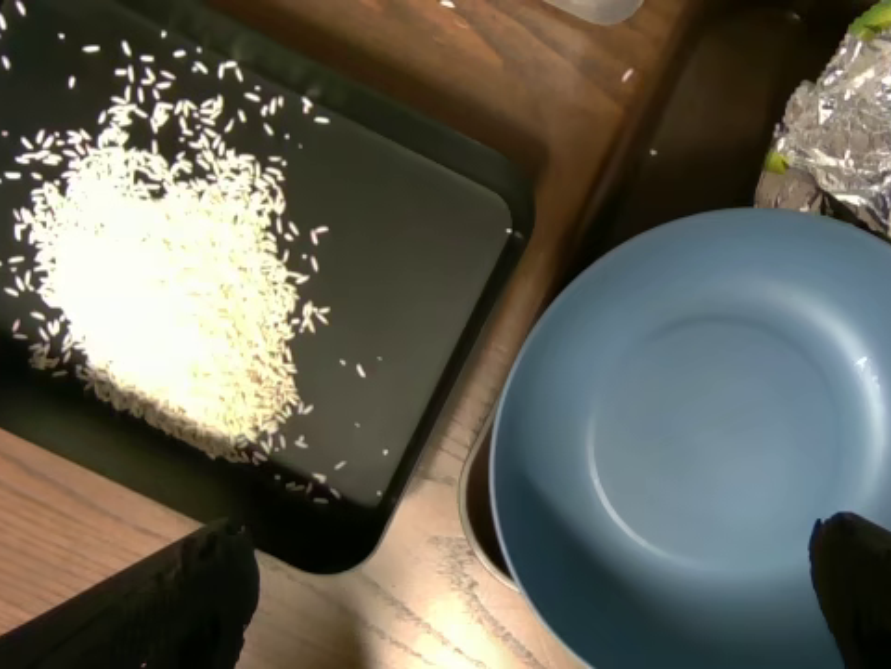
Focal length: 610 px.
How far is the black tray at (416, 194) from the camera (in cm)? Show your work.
True size ≈ 20.7 cm
Opposite edges: (77, 461), (274, 44)
Size in pixels = √((274 - 77)² + (461 - 44)²) = 461 px
Distance = focal length × true size / size in pixels = 610 × 20.7 / 461 = 27.4 cm
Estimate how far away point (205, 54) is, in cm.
26.7
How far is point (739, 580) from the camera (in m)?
0.282
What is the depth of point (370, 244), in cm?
27.4
